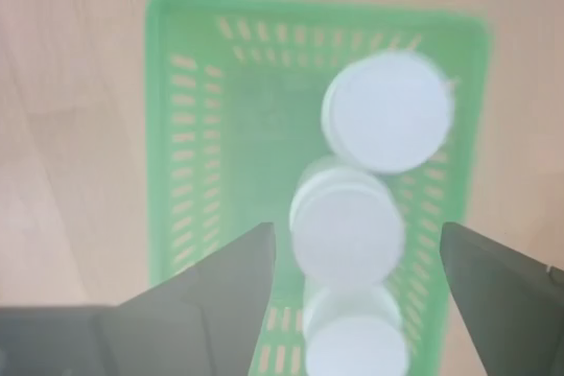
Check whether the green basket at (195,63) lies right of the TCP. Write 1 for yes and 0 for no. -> 0
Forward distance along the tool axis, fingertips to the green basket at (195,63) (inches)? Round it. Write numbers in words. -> three inches
